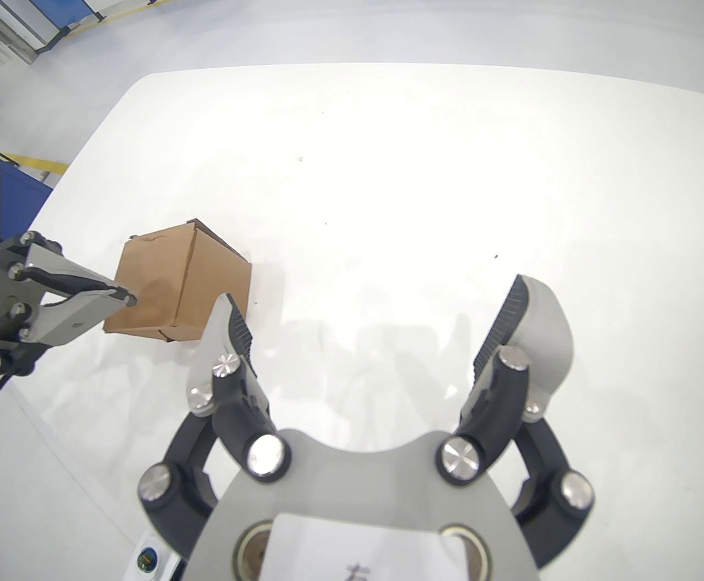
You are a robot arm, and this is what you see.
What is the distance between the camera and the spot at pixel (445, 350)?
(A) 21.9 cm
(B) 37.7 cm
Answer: (A)
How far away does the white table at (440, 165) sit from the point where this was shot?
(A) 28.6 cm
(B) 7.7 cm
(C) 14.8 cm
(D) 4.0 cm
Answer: (A)
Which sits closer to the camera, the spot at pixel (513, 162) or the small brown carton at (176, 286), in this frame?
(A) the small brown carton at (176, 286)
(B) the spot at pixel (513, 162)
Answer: (A)
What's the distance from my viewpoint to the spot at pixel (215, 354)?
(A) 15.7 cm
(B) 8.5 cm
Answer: (B)
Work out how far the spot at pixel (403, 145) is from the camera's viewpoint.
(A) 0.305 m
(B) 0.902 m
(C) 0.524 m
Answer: (A)
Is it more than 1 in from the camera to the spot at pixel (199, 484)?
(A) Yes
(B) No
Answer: (A)
